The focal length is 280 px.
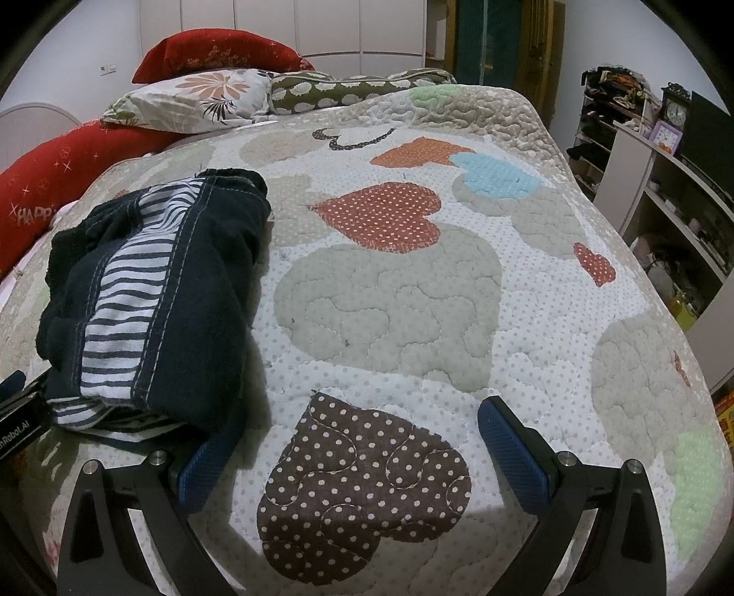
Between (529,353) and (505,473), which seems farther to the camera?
(529,353)

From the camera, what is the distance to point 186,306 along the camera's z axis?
8.6 cm

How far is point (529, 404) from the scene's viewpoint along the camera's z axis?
99 mm

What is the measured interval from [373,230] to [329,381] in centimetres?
10.3

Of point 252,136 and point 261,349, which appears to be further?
point 252,136

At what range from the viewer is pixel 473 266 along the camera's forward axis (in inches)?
5.90

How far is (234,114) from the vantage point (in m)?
0.44

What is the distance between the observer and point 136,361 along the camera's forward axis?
2.73 inches

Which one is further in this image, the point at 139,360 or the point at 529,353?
the point at 529,353

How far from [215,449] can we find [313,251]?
119 mm

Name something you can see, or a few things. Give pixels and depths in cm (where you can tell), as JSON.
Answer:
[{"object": "shelves", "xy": [660, 193]}, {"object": "pants", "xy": [156, 303], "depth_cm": 8.2}, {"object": "quilt", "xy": [390, 297], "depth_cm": 13.6}, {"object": "pillows", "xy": [193, 96]}]

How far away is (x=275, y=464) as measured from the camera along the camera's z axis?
3.43 inches

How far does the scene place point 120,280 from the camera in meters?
0.08

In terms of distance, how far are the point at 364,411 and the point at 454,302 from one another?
0.229 feet

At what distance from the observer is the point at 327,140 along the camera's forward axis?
0.30 metres

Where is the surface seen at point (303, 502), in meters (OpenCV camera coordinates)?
(-0.020, 0.064, 0.079)

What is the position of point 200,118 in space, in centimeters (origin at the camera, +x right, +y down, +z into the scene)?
(-34.4, -42.1, 41.8)

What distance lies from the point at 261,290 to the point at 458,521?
0.14 metres
